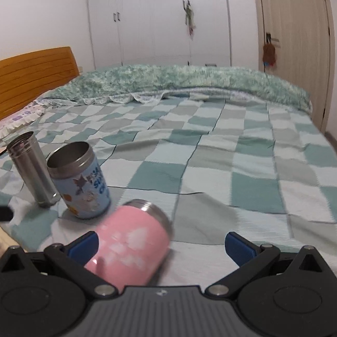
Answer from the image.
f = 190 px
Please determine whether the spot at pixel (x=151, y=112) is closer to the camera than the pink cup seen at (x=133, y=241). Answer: No
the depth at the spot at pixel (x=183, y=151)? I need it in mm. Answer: It's about 483 millimeters away.
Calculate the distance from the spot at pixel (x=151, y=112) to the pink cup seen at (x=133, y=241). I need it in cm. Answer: Roughly 68.0 centimeters in a straight line.
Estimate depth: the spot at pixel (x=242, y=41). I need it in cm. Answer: Depth: 162.0 centimeters.
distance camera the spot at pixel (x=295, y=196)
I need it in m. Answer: It's about 0.306 meters away.
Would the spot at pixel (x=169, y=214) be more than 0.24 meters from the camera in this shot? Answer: Yes
